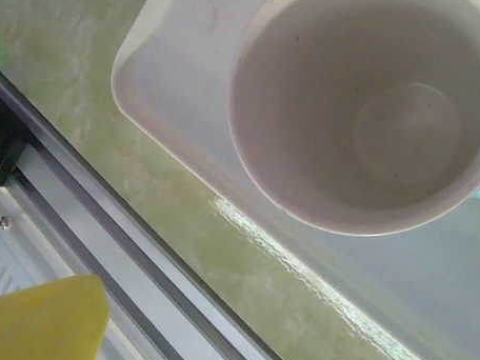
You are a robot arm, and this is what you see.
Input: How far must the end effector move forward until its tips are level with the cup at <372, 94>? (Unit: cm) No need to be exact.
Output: 12 cm or so.
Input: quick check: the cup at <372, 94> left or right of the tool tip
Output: Hmm, right.
